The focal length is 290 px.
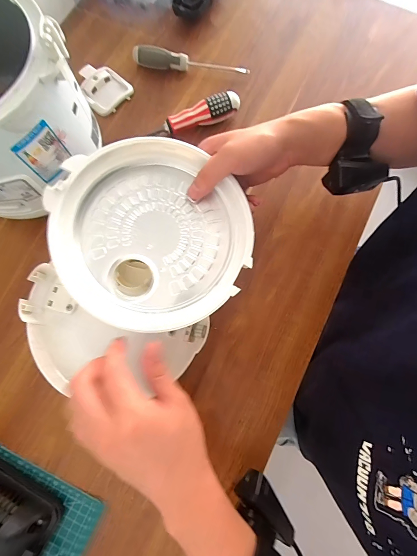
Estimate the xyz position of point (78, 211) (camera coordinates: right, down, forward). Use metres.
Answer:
(-0.140, -0.071, 0.315)

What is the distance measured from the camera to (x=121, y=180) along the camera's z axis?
0.332 m

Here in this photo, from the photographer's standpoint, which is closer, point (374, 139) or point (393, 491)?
point (393, 491)

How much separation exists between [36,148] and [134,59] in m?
0.297

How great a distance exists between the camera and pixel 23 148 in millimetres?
296

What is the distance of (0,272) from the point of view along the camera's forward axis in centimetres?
41.1

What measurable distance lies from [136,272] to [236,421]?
227mm

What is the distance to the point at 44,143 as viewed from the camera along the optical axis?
31.1 cm

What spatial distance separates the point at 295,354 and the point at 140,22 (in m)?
0.612

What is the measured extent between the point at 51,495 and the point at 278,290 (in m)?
0.375

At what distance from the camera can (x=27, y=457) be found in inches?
14.08

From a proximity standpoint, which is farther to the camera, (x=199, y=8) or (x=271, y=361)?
(x=199, y=8)

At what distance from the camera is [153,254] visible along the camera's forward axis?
325 mm

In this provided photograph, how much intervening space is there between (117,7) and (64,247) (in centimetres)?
49.9

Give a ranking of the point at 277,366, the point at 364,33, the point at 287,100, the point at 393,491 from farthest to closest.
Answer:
the point at 364,33
the point at 287,100
the point at 277,366
the point at 393,491

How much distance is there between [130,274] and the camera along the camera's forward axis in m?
0.370

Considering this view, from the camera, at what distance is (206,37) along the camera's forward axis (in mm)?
512

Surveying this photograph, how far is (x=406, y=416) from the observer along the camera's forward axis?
0.187m

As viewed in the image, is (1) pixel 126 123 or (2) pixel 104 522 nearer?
(2) pixel 104 522

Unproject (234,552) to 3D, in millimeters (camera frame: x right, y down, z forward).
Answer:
(21, 214, 227)

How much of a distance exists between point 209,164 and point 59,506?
0.423m

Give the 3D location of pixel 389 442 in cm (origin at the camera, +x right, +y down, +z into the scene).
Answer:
(12.1, 11.0, 19.5)

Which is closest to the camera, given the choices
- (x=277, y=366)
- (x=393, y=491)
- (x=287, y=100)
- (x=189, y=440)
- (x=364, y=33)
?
(x=393, y=491)
